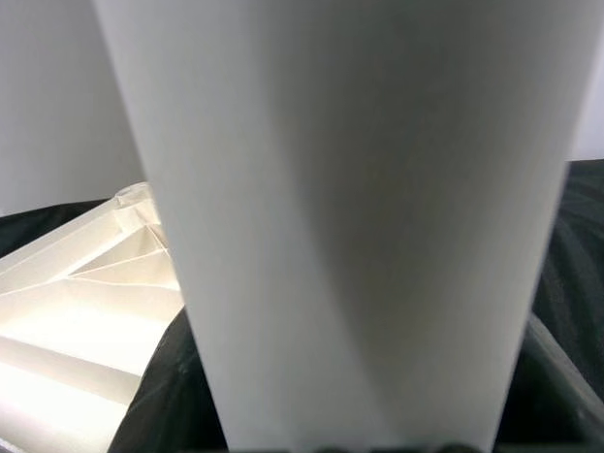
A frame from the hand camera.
Check whether the distance from the camera to pixel x=90, y=219 exceeds 90cm.

No

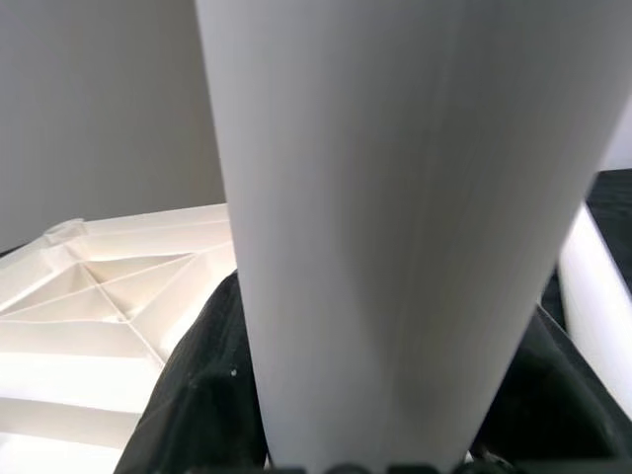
Check whether the distance from the camera to pixel x=399, y=199 exceeds 9cm.

No

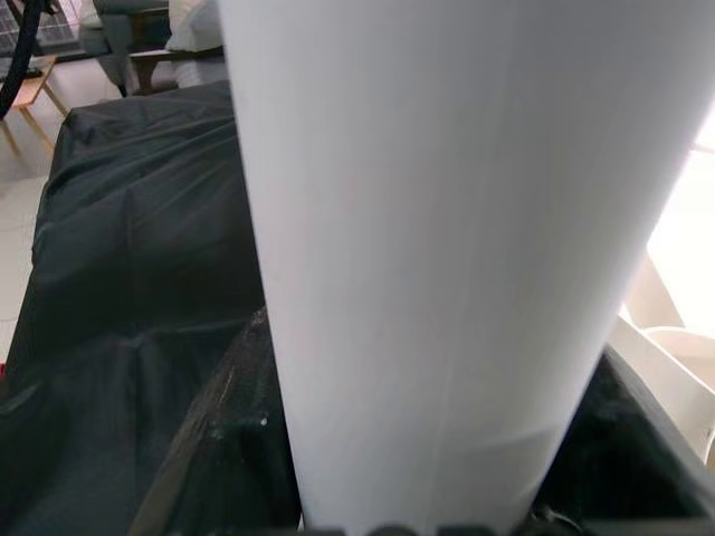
Check whether the distance from the camera to pixel x=116, y=463 exceeds 11cm.

Yes

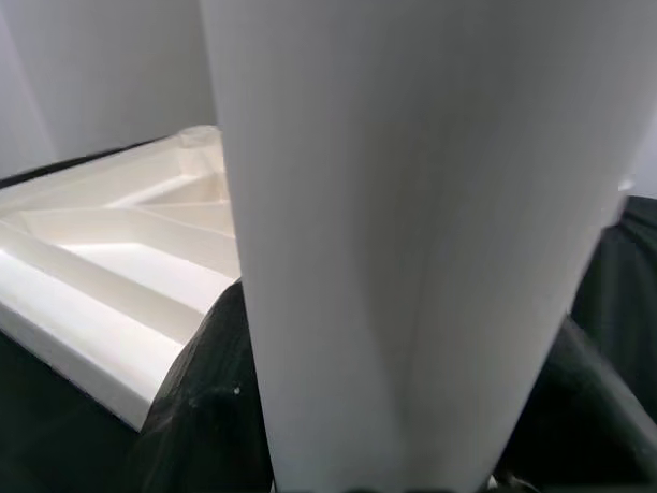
Check whether the distance from the camera to pixel x=580, y=46 exceeds 8.9cm.

No

